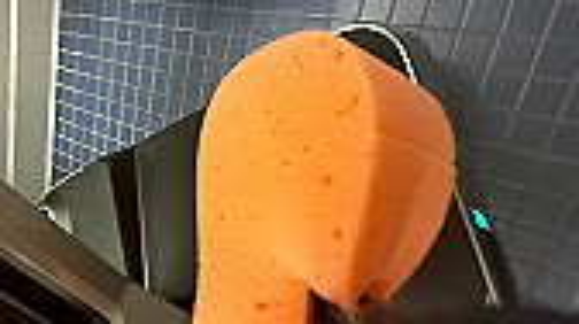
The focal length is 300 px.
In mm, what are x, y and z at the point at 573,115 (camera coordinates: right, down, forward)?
(403, -68, 411)

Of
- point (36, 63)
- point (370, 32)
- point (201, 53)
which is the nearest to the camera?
point (370, 32)

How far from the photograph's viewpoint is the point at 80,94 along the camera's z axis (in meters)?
0.873

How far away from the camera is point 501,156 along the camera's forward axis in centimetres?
45.3

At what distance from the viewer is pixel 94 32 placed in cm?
81.7

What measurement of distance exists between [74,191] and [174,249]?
21.4 centimetres

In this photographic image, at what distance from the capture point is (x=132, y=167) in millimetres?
474

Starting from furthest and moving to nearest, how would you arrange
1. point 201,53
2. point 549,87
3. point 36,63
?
point 36,63 > point 201,53 > point 549,87

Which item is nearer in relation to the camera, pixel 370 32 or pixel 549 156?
pixel 370 32

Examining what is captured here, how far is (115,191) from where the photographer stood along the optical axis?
444 millimetres

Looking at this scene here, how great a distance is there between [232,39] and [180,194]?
0.364 m

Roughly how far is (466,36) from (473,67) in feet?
0.155

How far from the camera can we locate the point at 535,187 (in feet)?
1.444

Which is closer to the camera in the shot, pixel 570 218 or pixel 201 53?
pixel 570 218

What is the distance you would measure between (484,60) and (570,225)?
26.9cm

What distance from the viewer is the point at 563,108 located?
415mm

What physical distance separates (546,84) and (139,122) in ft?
2.707

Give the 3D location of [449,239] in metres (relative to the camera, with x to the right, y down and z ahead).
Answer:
(0.135, 0.060, 0.239)

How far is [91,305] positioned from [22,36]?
0.944 meters

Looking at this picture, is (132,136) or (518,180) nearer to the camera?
(518,180)

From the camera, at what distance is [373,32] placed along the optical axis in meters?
0.262

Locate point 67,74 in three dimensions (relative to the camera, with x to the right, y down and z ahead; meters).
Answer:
(-0.637, -0.270, 0.890)

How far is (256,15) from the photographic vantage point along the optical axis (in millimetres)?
585
